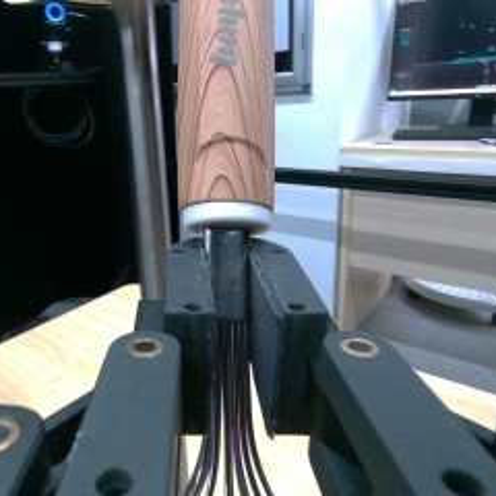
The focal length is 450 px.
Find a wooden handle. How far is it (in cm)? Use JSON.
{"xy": [218, 102], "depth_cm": 12.9}
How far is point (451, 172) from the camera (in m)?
1.24
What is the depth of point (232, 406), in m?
0.09
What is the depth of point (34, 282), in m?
1.77
